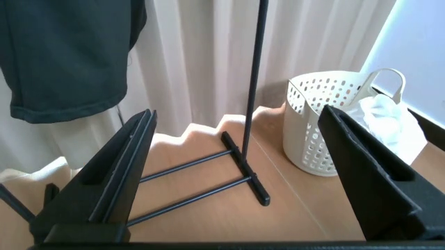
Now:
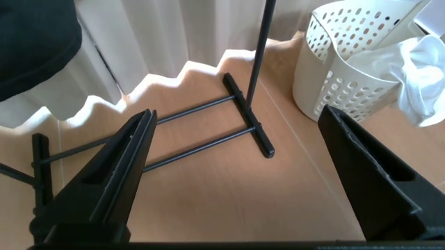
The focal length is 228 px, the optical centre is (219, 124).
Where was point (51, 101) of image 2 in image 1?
[70, 151]
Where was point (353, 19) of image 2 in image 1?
[325, 86]
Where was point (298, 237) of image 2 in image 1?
out of view
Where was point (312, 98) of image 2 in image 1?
[299, 148]
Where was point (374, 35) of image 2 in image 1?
[344, 98]
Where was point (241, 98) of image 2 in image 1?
[237, 152]
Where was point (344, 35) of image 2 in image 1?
[320, 98]
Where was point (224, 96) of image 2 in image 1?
[222, 151]
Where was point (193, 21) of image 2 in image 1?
[196, 89]
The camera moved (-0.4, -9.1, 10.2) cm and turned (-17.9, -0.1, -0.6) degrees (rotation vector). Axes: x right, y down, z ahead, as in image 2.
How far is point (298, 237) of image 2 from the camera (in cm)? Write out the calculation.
Match in image 1: out of view, so can't triangulate
Depth by eye: about 68.6 cm
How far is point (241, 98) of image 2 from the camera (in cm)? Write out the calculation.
Match in image 1: (237, 152)
Lens distortion: small
With the camera's turn undone = (237, 152) rotated by (17.9, 0.1, 0.6) degrees = (238, 80)
Parallax in y = 80 - 98 = -18 px
Pixels from centre = 80 - 124 = -44 px
Depth = (focal length * move down - pixels from centre * move ahead) / parallax = (228 * (-9.1) - (-44) * 10.2) / (-18) = (-2074.8 - (-448.8)) / (-18) = -1626 / (-18) = 90.3 cm
